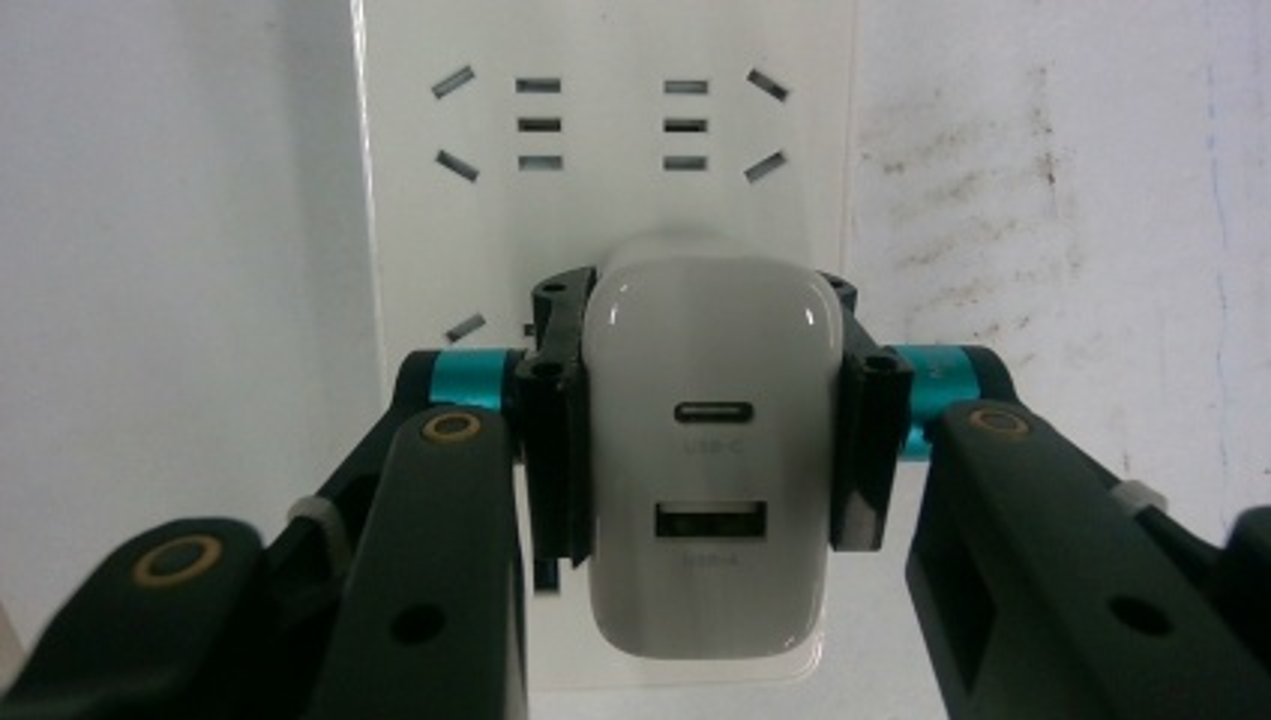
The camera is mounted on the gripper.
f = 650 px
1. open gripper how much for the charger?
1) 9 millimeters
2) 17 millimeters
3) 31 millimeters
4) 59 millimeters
3
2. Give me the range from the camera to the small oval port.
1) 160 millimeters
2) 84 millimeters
2
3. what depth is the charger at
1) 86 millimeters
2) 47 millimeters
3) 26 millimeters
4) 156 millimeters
1
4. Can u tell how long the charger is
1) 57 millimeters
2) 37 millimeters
1
